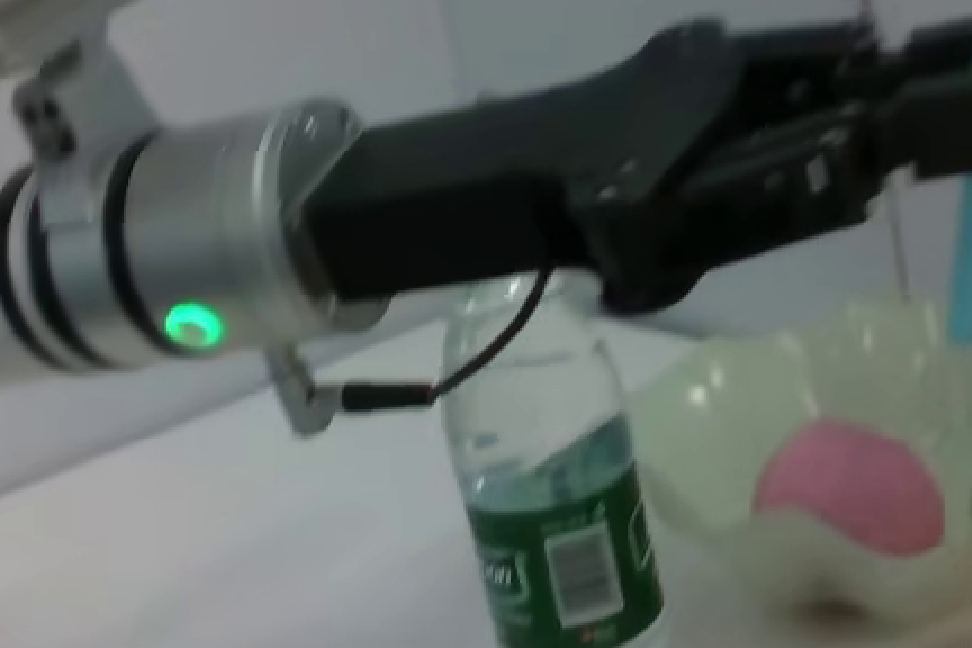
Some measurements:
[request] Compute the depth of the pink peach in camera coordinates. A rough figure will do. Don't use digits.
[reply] Forty-six centimetres.
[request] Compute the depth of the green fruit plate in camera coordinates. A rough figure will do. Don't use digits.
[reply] Sixty centimetres.
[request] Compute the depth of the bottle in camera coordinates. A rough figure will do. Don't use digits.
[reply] Forty-four centimetres.
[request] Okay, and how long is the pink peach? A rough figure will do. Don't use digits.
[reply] Six centimetres.
